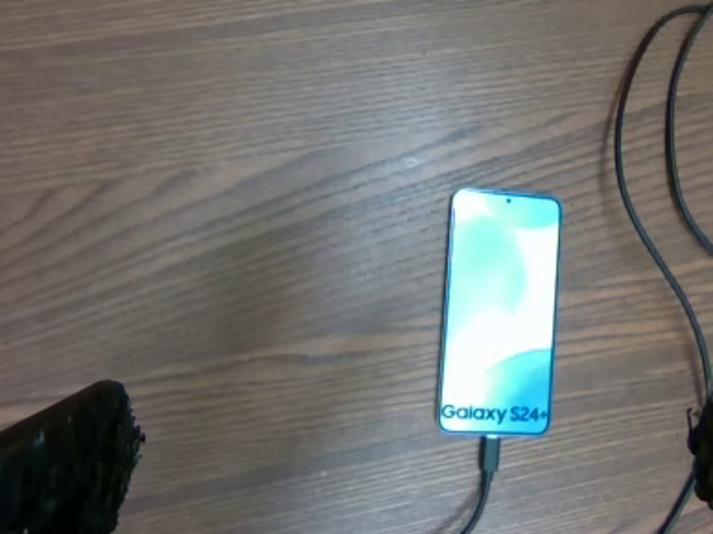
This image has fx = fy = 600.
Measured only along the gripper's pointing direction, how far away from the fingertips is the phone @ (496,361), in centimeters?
The phone @ (496,361): 23.6 cm.
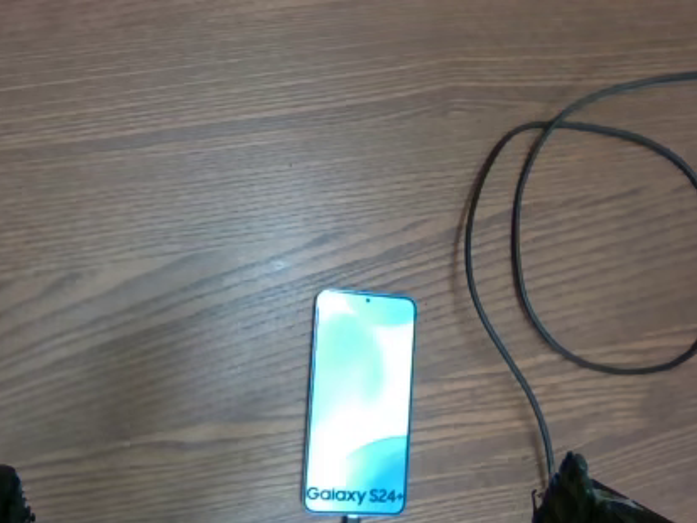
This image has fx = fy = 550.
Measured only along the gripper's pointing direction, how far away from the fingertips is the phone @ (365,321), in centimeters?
The phone @ (365,321): 28.2 cm.
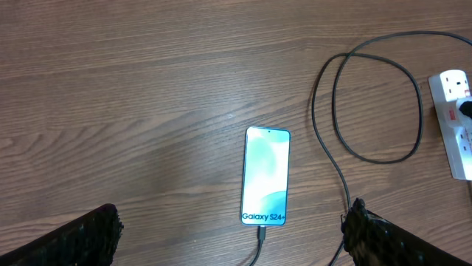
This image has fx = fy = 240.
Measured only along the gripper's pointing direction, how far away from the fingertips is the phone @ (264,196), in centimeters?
The phone @ (264,196): 23.6 cm.
